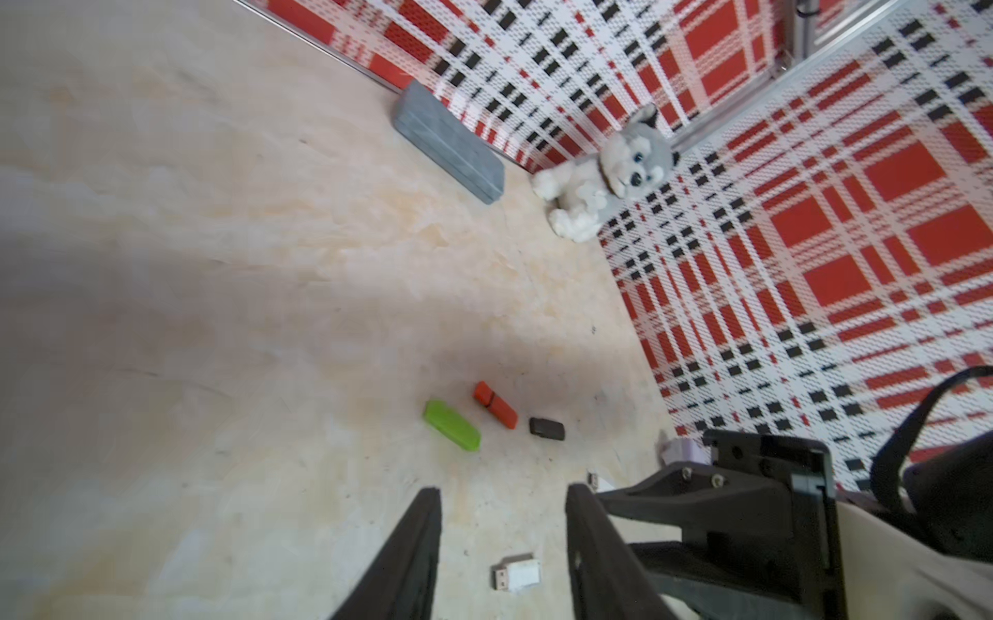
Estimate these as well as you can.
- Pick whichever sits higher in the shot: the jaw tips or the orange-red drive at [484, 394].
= the orange-red drive at [484, 394]
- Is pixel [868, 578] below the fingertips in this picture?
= yes
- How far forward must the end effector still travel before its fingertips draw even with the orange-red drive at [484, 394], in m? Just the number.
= 0.205
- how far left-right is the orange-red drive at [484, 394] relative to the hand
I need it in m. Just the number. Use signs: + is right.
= -0.017
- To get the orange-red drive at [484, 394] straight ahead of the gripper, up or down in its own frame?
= down
